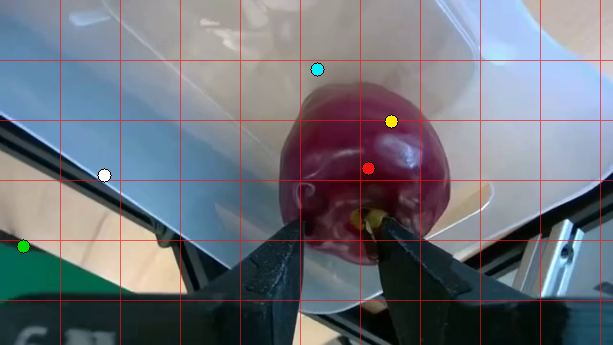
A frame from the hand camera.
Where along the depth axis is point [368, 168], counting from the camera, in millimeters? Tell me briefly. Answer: Measured from the camera, point [368, 168] is 94 millimeters away.
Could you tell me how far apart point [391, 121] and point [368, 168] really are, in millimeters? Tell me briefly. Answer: As the crow flies, point [391, 121] to point [368, 168] is 17 millimeters.
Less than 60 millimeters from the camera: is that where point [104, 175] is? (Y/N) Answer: N
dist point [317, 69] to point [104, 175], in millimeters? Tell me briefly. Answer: Measured in 3D, the distance from point [317, 69] to point [104, 175] is 110 millimeters.
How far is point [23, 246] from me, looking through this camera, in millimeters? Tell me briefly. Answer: From the lens, point [23, 246] is about 262 millimeters away.
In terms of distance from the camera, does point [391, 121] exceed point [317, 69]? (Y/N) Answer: N
